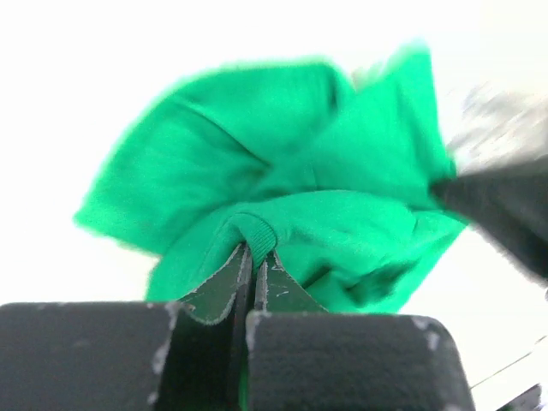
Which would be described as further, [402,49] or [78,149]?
[402,49]

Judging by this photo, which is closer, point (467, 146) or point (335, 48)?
point (335, 48)

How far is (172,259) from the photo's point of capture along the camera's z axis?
0.718 ft

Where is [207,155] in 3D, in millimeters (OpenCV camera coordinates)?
(-45, -36, 232)

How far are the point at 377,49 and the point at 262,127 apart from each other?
0.414 feet

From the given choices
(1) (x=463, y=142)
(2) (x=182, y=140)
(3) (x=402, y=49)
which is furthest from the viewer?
(1) (x=463, y=142)

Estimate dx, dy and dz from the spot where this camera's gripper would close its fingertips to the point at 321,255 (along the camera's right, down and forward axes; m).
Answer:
(0.035, 0.011, 0.050)

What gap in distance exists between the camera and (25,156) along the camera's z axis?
188 millimetres

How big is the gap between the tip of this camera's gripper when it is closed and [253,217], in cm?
1.4

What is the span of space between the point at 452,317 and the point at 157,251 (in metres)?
0.342

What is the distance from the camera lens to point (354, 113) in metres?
0.239

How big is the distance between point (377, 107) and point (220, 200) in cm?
13.0

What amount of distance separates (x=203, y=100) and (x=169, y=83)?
0.93 inches

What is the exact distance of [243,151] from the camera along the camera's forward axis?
240 mm

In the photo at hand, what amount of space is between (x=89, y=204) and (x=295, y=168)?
0.450ft

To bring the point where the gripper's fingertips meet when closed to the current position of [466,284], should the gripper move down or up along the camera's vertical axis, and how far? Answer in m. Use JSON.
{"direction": "down", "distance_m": 0.072}

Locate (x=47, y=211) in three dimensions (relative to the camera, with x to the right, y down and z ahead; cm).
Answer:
(-13.4, 0.2, 19.7)

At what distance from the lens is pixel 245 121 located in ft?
0.772

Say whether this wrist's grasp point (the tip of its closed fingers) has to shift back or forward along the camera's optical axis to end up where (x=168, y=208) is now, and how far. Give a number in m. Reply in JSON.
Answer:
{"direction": "forward", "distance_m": 0.076}

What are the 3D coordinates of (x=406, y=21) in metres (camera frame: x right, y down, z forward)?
(0.115, -0.160, 0.285)

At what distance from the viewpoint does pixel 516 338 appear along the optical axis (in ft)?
1.500

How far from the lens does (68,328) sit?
32mm

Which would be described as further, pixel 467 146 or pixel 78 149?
pixel 467 146

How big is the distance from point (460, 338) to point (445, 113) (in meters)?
0.267

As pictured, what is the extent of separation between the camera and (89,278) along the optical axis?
0.698 ft

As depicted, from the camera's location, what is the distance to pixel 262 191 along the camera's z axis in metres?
0.239

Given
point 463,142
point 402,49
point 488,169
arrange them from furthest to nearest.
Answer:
point 463,142
point 402,49
point 488,169
